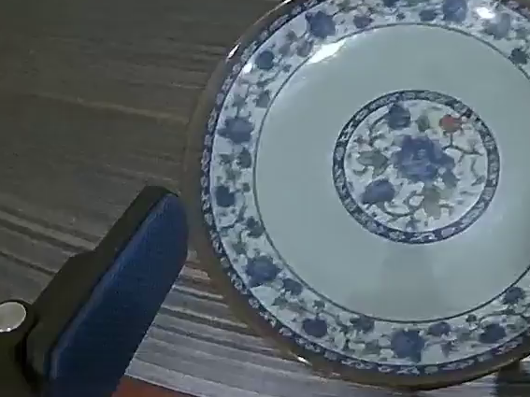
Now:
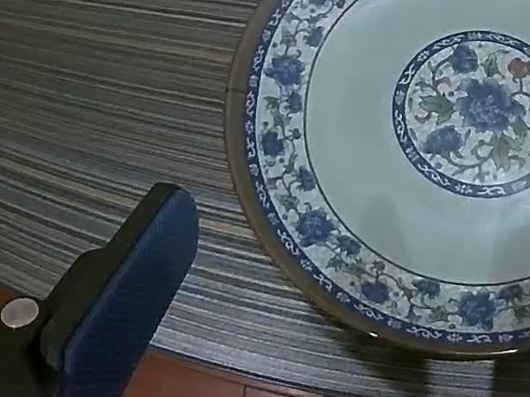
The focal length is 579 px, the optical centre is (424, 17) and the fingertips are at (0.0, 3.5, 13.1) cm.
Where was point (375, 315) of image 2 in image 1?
[314, 348]
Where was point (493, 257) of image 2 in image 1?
[422, 296]
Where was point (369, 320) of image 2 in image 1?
[308, 353]
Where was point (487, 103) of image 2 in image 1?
[419, 156]
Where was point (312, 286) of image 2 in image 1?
[258, 321]
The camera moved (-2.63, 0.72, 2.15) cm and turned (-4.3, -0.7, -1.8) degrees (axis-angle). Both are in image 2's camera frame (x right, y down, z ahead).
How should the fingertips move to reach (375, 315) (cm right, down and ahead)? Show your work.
In image 1: (314, 348)
Lens distortion: too large to triangulate
Depth by eye ≈ 17.9 cm
Right of the camera ≈ -1.7 cm
Down from the camera ≈ 10.2 cm
From the fingertips = (right, down, depth) − fingertips = (-1.7, 10.2, 17.9) − (0.0, 3.5, 13.1) = (-1.7, 6.7, 4.8) cm
Would the fingertips close on that exact spot? no
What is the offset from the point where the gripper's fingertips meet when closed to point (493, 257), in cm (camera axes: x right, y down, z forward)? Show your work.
In image 1: (422, 296)
Lens distortion: significant, but it mostly cancels in the depth
Corrected for the turn = (422, 296) rotated by (4.3, 0.7, 1.8) degrees = (421, 244)
Disparity in x = 421 − 493 = -72 px
Pixels from centre = 421 − 424 = -3 px
Depth = (focal length × move right − pixels from centre × move ahead) / disparity = (579 × (-2.63) − (-3) × 2.15) / (-72) = (-1522.77 − (-6.45)) / (-72) = -1516.32 / (-72) = 21.1 cm
Right of the camera ≈ 2.7 cm
Down from the camera ≈ 9.3 cm
From the fingertips = (right, down, depth) − fingertips = (2.7, 9.3, 21.1) − (0.0, 3.5, 13.1) = (2.7, 5.8, 8.0) cm
Would the fingertips close on that exact spot? no
